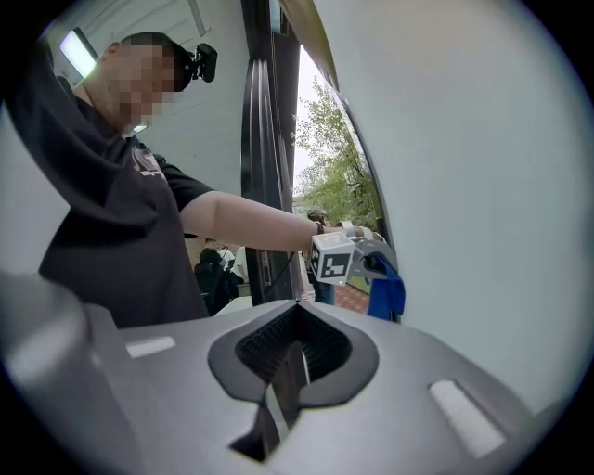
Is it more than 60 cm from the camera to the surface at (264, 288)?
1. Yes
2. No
2. No
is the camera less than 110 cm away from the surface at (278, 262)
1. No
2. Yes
2. Yes
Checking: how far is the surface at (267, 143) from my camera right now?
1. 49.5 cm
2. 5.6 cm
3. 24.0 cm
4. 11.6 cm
1. 49.5 cm
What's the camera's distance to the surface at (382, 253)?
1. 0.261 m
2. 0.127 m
1. 0.261 m
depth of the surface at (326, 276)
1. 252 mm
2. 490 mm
1. 252 mm
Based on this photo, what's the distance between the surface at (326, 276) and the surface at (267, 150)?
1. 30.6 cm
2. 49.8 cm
2. 49.8 cm
